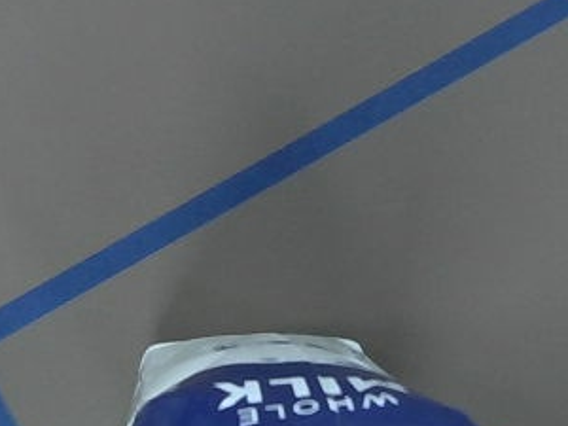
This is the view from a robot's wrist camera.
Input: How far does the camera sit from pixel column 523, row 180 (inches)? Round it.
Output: 12 inches
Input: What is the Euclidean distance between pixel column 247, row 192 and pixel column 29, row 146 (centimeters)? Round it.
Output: 8 centimeters
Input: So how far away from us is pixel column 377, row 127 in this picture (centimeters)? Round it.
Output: 31 centimeters
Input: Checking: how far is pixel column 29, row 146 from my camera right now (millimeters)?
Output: 308 millimeters
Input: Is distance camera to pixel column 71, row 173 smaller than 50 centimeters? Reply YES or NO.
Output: YES
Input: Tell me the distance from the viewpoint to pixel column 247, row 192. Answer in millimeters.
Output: 312 millimeters
